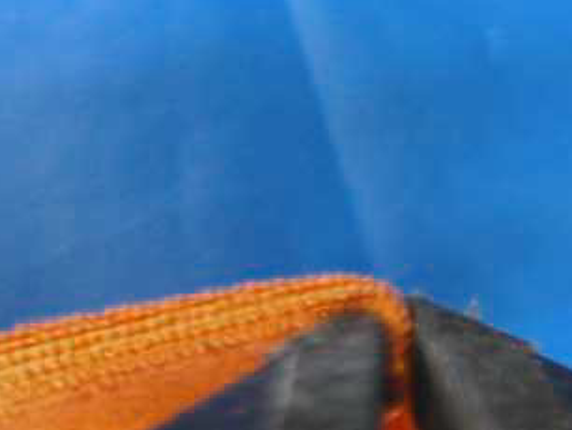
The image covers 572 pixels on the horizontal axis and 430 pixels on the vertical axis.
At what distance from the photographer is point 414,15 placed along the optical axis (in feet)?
0.888

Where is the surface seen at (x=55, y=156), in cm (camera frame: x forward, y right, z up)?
(25.8, -4.8, 1.2)

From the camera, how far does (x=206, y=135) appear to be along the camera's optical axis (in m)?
0.261

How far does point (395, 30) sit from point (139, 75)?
57mm

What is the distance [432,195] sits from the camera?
10.25 inches

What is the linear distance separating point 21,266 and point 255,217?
4.9 centimetres

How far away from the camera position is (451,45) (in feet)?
0.884

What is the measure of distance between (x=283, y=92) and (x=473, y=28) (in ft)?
0.148

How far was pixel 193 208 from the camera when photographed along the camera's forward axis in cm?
25.7

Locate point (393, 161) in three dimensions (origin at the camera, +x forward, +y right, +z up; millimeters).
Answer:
(262, 23, 11)

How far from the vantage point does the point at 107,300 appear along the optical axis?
0.823 feet

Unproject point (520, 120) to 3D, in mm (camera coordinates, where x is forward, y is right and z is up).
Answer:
(266, 51, 21)

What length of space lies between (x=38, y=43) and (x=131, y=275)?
55mm

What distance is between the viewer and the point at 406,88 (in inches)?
10.49

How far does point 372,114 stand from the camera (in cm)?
26.4

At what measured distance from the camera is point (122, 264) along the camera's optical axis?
253 mm

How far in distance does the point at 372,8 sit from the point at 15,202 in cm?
8.8

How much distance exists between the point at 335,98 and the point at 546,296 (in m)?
0.062
